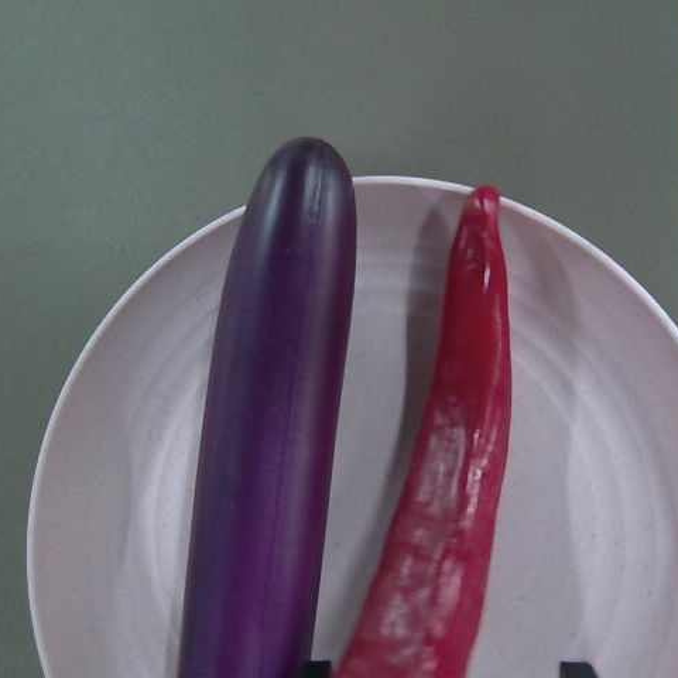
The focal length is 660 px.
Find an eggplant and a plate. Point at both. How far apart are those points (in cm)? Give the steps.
Eggplant: at (281, 332), depth ~ 18.7 cm
Plate: at (623, 565), depth ~ 20.3 cm
Gap across the image ~ 12.6 cm
Depth gap = 20.3 - 18.7 = 1.6 cm
Straight-line distance = sqrt(gap across the image**2 + depth gap**2) = sqrt(12.6**2 + 1.6**2) = 12.7 cm
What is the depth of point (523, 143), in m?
0.235
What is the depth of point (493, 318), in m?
0.206
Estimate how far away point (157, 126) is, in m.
0.267
